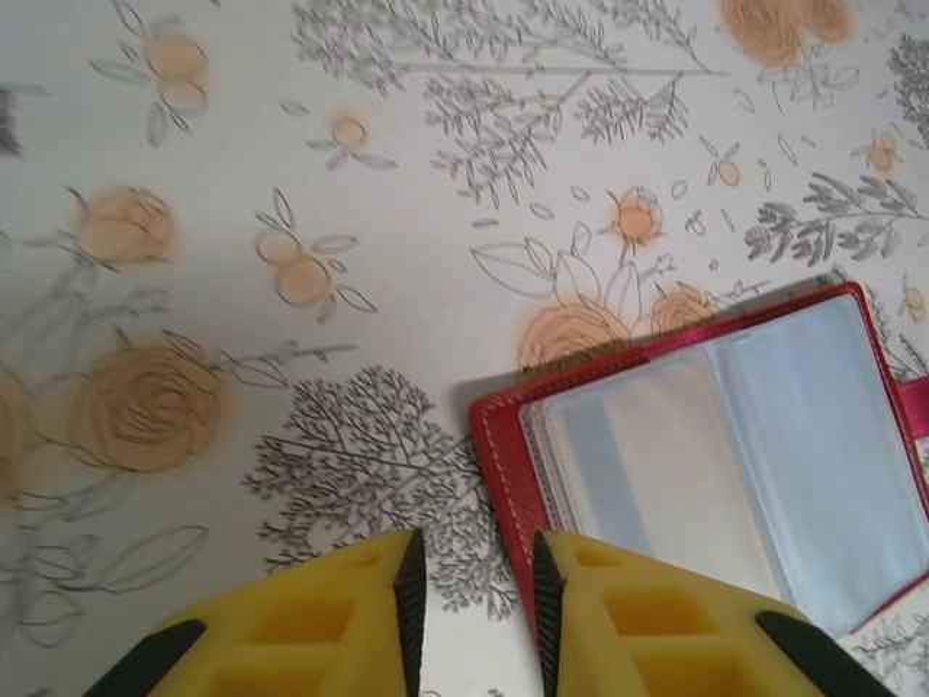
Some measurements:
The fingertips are 4.3 centimeters off the table.
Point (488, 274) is 0.0 centimeters above the table.
